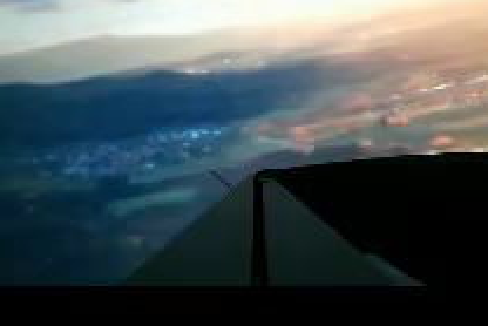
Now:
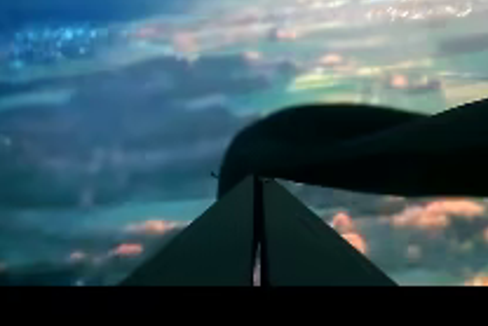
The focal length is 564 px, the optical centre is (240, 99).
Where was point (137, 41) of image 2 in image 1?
[257, 136]
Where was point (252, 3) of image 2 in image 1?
[361, 94]
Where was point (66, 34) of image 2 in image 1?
[193, 134]
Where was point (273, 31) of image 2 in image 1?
[384, 118]
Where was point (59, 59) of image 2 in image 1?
[186, 159]
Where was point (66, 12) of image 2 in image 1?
[193, 114]
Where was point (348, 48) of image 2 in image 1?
[458, 128]
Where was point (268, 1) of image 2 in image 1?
[376, 90]
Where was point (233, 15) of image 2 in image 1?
[344, 105]
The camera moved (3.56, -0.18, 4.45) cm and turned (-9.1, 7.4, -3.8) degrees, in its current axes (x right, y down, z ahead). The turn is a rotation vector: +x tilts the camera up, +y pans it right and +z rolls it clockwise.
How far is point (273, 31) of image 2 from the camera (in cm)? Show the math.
Match in image 1: (384, 118)
Lens distortion: small
With the camera's turn undone = (384, 118) rotated by (9.1, -7.4, 3.8) degrees = (310, 36)
Parallax in x = 310 - 273 = 37 px
Pixels from centre = 310 - 240 = 70 px
Depth = (focal length * move right - pixels from centre * move ahead) / parallax = (564 * 3.56 - 70 * 4.45) / 37 = (2007.84 - 311.5) / 37 = 1696.34 / 37 = 45.8 cm
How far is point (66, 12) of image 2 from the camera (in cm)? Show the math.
Match in image 1: (193, 114)
Lens distortion: small
With the camera's turn undone = (193, 114) rotated by (9.1, -7.4, 3.8) degrees = (120, 18)
Parallax in x = 120 - 66 = 54 px
Pixels from centre = 120 - 240 = -120 px
Depth = (focal length * move right - pixels from centre * move ahead) / parallax = (564 * 3.56 - (-120) * 4.45) / 54 = (2007.84 - (-534)) / 54 = 2541.84 / 54 = 47.1 cm
